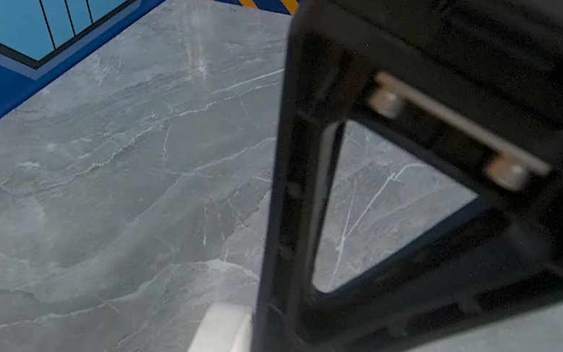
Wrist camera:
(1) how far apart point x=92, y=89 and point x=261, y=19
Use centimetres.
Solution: 24.6 cm
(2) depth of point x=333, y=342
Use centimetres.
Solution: 11.2 cm
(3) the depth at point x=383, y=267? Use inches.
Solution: 5.2 in
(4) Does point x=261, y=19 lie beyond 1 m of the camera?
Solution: No
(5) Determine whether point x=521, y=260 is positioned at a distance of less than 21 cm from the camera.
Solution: Yes
